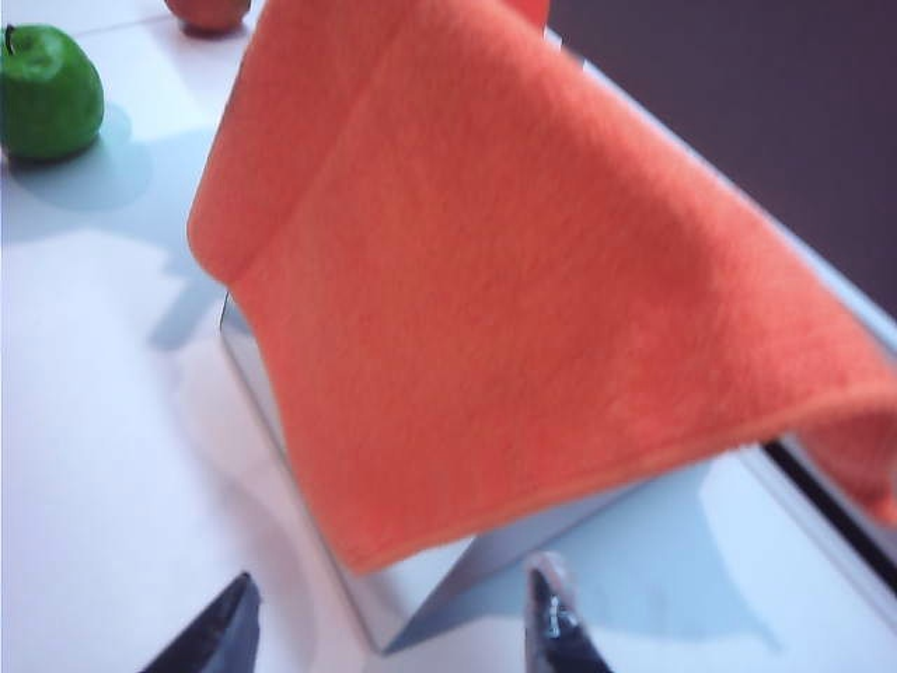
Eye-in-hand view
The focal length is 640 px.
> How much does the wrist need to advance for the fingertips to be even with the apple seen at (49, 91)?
~34 cm
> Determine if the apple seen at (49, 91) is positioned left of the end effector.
yes
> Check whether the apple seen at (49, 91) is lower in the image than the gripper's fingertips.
no
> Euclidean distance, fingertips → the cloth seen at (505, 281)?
~10 cm
